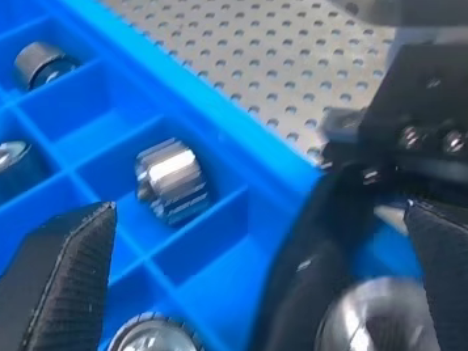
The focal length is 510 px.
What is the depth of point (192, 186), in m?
0.22
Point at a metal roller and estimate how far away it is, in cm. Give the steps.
Position in the image: (172, 186)
Edge pixels: (137, 198), (200, 169)
Size in pixels = √((200 − 137)² + (198 − 169)²) = 69 px
Real size ≈ 3.0 cm
Distance = focal length × real size ÷ size in pixels = 510 × 3.0 ÷ 69 = 22.2 cm
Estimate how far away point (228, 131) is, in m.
0.20
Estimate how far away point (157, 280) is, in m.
0.18
